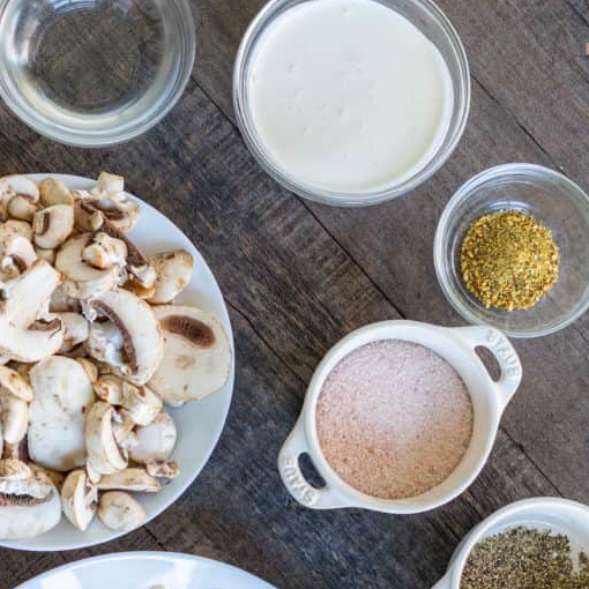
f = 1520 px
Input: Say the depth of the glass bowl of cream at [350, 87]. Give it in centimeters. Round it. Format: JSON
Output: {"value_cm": 82}
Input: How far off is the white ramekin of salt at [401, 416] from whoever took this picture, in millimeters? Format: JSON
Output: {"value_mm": 825}
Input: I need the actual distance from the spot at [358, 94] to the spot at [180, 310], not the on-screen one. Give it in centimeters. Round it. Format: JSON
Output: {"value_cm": 16}
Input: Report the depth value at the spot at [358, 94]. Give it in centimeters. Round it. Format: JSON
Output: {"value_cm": 82}
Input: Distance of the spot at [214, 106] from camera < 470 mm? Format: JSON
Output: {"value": false}
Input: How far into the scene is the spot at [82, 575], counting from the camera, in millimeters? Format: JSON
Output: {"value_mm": 813}
